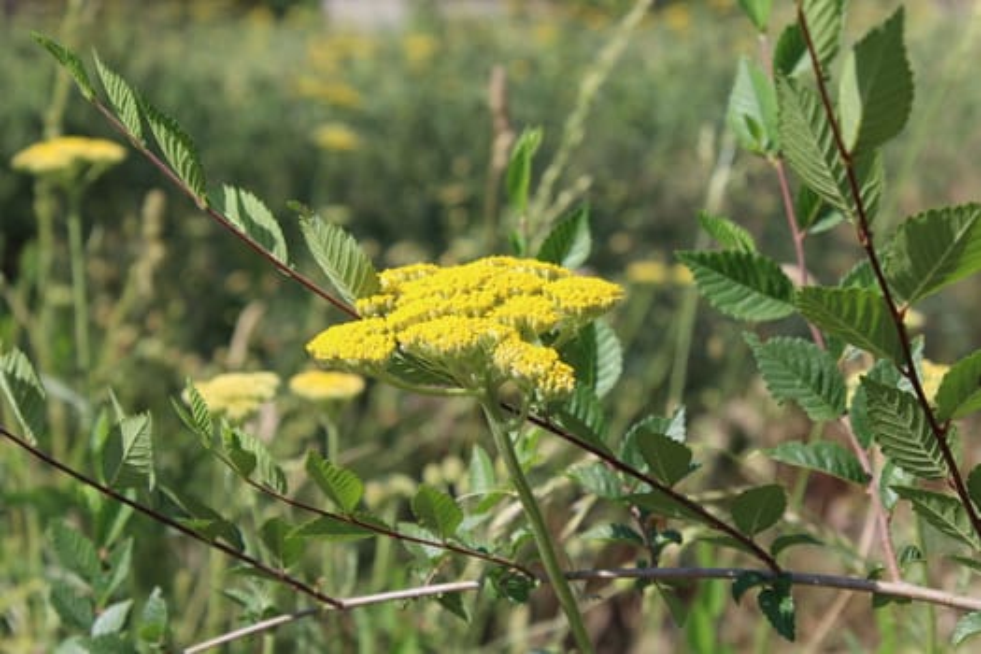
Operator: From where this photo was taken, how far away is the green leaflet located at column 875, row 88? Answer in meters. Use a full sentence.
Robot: The distance between the lens and the green leaflet located at column 875, row 88 is 0.459 m.
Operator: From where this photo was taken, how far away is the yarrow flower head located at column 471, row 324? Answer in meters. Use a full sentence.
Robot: The distance between the lens and the yarrow flower head located at column 471, row 324 is 0.526 m.
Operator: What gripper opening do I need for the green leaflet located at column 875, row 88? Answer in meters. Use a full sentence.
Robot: The breadth of the green leaflet located at column 875, row 88 is about 0.017 m.
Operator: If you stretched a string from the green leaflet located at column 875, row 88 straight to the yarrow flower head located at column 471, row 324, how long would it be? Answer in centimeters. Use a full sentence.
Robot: The straight-line distance between the green leaflet located at column 875, row 88 and the yarrow flower head located at column 471, row 324 is 12.7 cm.
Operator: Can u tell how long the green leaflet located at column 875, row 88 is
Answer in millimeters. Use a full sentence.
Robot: The span of the green leaflet located at column 875, row 88 along its longest direction is 34 mm.
